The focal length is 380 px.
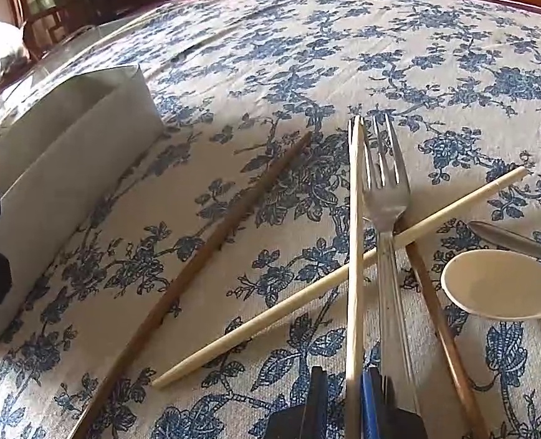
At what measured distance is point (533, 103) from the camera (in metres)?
0.219

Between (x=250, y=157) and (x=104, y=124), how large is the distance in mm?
98

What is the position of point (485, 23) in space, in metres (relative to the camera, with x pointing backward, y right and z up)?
(-0.350, 0.227, 0.239)

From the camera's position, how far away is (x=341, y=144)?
0.216m

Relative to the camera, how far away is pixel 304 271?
15.9cm

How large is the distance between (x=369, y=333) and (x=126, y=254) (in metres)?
0.131

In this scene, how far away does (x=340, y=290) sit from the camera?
0.148m

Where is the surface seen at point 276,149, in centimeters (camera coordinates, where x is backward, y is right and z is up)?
(-22.5, 0.3, 4.2)

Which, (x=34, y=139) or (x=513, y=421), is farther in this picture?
(x=34, y=139)

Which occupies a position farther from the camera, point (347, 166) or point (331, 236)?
point (347, 166)

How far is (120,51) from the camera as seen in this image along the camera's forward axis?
529 millimetres

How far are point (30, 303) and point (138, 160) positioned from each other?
119mm

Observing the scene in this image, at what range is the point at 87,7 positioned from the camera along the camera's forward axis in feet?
4.799

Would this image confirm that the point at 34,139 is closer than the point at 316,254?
No

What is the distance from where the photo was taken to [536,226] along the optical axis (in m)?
0.147

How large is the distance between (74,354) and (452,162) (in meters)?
0.214

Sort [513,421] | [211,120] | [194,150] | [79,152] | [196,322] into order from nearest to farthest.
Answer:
[513,421]
[196,322]
[79,152]
[194,150]
[211,120]

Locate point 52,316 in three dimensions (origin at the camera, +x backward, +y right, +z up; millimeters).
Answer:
(-179, -120, -45)

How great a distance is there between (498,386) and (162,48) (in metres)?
0.505

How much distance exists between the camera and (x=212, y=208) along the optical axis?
0.660 ft

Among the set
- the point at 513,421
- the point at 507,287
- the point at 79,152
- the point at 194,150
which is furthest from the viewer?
the point at 194,150

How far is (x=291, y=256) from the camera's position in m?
0.166

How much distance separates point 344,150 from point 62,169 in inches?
6.52
